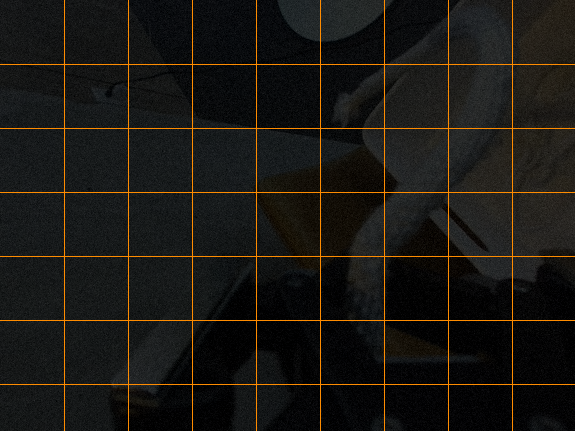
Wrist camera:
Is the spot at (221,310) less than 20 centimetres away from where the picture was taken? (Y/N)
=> Y
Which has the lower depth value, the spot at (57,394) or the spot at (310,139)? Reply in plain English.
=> Looking at the spot at (57,394) and the spot at (310,139), the camera sits closer to the spot at (57,394).
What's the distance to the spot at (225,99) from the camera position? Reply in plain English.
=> Seen from the camera, the spot at (225,99) lies at a depth of 195.9 centimetres.
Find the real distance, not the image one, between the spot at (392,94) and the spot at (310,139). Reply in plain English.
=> From the spot at (392,94) to the spot at (310,139) it is 54.1 centimetres.
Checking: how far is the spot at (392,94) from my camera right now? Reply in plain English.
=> From the viewpoint of this photo, the spot at (392,94) is 48.9 centimetres away.
